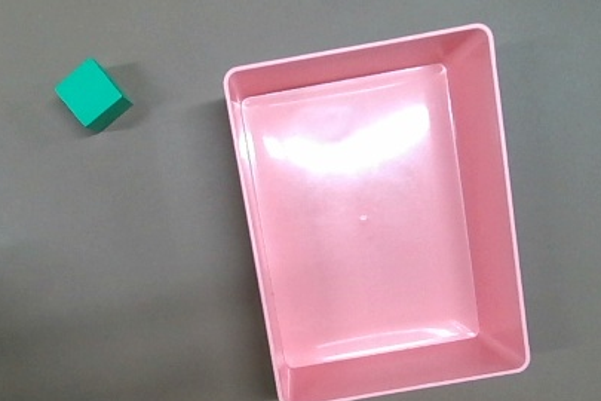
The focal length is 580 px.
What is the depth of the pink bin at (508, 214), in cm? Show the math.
True size ~ 32.5 cm
Opposite edges: (355, 48), (413, 389)
Apparent size = sqrt((413 - 355)**2 + (389 - 48)**2) = 346 px
Depth = focal length * true size / apparent size = 580 * 32.5 / 346 = 54.5 cm
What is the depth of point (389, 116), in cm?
60.4
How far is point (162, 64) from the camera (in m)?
0.60
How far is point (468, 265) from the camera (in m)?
0.62
